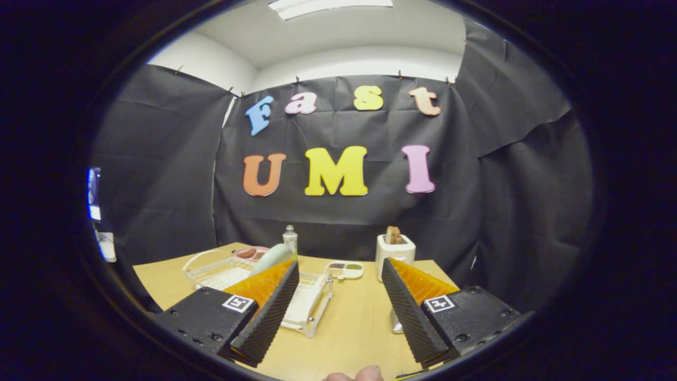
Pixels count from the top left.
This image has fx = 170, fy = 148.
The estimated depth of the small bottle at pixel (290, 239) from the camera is 0.66 meters.
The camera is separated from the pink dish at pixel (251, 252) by 0.70 meters.
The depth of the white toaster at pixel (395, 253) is 0.52 meters.
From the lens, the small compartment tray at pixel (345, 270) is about 0.62 meters away.
